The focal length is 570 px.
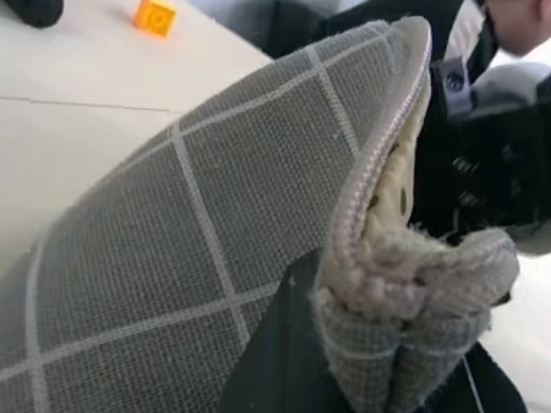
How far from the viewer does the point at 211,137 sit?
0.132 meters

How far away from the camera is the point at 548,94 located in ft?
0.451

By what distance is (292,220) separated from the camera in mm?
112

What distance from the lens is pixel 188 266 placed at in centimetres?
11.3

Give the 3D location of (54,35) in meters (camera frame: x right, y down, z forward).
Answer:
(-0.173, -0.134, 0.455)

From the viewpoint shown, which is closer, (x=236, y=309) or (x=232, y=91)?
(x=236, y=309)

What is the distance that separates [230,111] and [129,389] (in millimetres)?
66

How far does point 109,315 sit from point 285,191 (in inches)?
1.68

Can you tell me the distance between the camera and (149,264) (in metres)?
0.116

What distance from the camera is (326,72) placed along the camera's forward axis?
0.130m

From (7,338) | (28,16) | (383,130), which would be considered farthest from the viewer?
(28,16)

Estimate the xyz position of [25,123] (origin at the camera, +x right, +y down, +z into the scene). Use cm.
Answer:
(-13.4, -4.4, 30.9)

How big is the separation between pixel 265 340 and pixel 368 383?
0.014 m

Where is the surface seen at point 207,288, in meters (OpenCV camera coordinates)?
(-0.013, 0.016, 0.108)

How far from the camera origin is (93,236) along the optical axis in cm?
13.1

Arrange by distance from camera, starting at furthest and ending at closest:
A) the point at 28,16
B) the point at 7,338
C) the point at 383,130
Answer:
the point at 28,16 → the point at 7,338 → the point at 383,130

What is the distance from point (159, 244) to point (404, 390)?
7.1cm

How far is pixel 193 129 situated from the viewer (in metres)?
0.136

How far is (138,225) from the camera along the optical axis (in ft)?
0.411

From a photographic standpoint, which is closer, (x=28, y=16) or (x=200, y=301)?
(x=200, y=301)

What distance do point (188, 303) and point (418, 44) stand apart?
0.072 meters

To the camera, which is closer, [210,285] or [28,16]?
[210,285]

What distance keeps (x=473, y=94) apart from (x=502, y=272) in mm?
113
